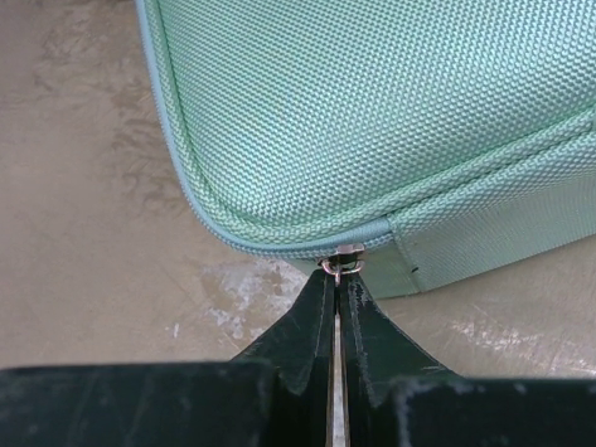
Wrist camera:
### is the surface at (358, 149) closer than 29 cm to the camera
True or false?
true

### The surface at (412, 3) and the surface at (218, 302): which of them is farther from the lens?
the surface at (218, 302)

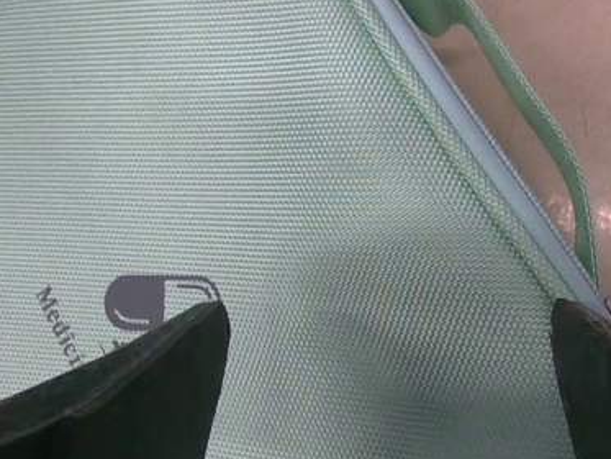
### is the surface at (336, 307) closer than 20 cm to the camera
True or false?
true

### The surface at (520, 120) and the surface at (379, 438): which of them is farther from the lens?
the surface at (520, 120)

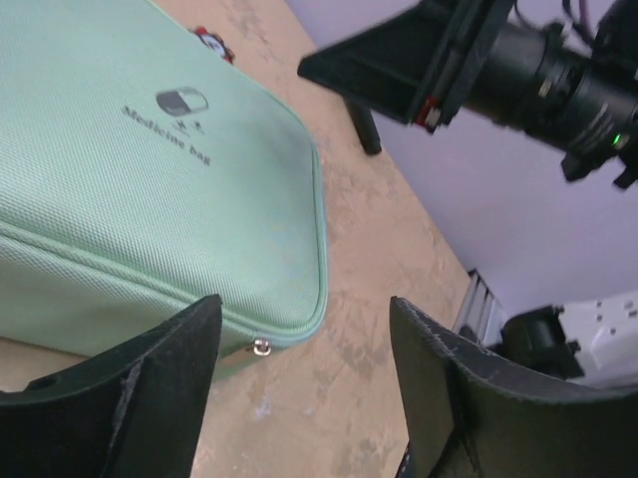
### is the surface at (513, 365) closer than 10 cm to the camera
True or false?
true

### The surface at (247, 236) and the surface at (382, 405): which of them is farther from the lens?
the surface at (382, 405)

